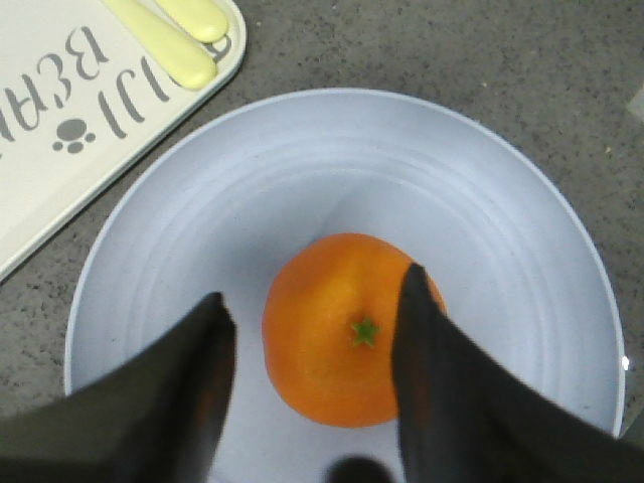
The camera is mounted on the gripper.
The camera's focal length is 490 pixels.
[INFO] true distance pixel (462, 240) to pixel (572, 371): 7.3cm.
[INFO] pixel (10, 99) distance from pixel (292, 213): 15.9cm.
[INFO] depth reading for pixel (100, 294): 20.6cm.
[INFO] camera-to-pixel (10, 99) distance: 25.7cm.
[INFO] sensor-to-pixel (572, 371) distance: 21.8cm.
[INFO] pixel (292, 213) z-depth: 23.9cm.
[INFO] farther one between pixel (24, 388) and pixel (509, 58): Pixel (509, 58).
